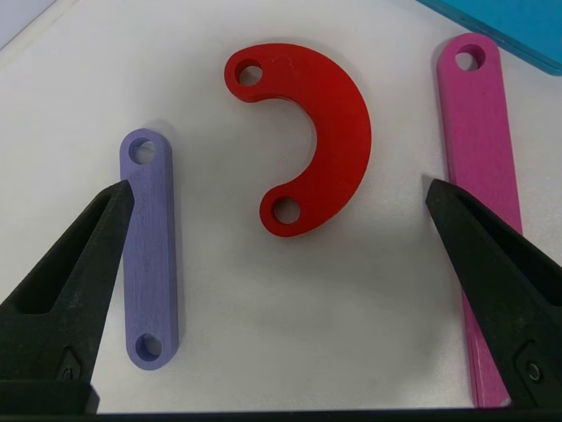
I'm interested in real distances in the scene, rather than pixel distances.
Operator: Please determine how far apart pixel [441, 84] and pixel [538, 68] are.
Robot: 3 cm.
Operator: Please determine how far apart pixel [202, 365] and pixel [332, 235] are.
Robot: 7 cm.
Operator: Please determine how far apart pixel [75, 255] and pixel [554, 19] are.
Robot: 16 cm.
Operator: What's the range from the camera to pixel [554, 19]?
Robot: 13 cm.
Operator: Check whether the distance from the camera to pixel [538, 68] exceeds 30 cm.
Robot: No.
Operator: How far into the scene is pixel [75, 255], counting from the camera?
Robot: 9 cm.
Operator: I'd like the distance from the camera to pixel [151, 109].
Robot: 14 cm.
